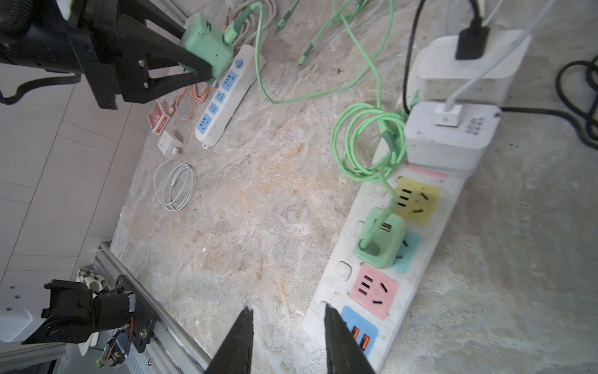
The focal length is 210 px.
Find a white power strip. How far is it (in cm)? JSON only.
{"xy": [239, 78], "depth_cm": 39.4}
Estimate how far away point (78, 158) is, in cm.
59.4
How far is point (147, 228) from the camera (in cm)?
52.3
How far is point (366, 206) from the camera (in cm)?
21.7
